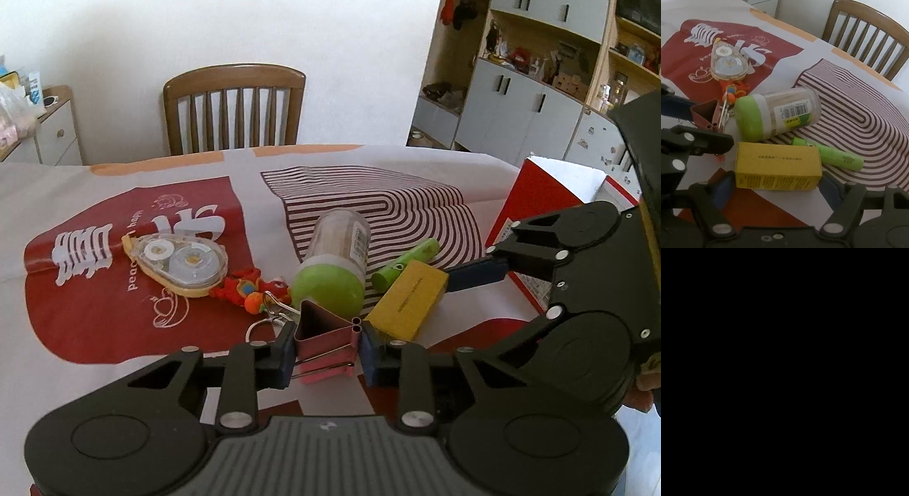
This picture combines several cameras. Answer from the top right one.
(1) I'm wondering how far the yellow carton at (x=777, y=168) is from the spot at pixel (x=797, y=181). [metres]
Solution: About 0.021m.
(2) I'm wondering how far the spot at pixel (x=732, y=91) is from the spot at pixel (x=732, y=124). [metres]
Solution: About 0.042m.
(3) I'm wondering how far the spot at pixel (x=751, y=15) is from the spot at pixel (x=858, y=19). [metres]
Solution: About 0.655m.
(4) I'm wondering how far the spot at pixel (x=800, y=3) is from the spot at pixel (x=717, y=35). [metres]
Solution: About 0.844m.
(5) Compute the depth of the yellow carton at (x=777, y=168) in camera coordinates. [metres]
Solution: About 0.147m.
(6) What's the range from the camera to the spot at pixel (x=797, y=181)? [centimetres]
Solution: About 15.1cm.
